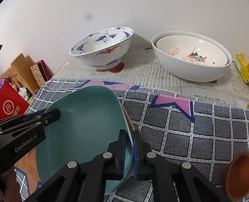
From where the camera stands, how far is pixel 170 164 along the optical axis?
0.066 metres

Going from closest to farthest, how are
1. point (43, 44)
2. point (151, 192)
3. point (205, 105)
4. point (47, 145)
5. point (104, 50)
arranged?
point (151, 192) < point (47, 145) < point (205, 105) < point (104, 50) < point (43, 44)

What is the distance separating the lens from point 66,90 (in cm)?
27.3

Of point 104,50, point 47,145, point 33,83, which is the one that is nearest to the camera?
point 47,145

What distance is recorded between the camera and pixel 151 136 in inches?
6.33

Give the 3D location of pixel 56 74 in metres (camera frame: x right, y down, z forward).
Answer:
(-0.259, -0.104, 0.370)

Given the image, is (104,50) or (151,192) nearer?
(151,192)

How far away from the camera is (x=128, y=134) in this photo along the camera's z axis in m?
0.107

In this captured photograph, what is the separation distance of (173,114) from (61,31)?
524 millimetres

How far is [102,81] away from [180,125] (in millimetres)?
189

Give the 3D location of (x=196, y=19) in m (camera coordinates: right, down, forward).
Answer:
(0.205, -0.244, 0.219)

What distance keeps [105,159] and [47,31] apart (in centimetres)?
60.9

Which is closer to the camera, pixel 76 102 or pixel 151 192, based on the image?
pixel 151 192

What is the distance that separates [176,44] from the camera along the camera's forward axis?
273mm

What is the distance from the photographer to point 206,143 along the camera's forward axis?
13.3cm

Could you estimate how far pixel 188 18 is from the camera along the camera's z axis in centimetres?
22.7

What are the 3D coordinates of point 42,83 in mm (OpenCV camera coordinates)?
(-555, -122, 614)

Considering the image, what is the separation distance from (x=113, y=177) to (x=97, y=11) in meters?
0.428

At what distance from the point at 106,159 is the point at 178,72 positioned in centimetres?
19.2

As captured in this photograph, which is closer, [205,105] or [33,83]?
[205,105]

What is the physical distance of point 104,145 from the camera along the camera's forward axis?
0.451ft

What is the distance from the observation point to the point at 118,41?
1.088ft

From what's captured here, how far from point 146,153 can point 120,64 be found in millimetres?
274
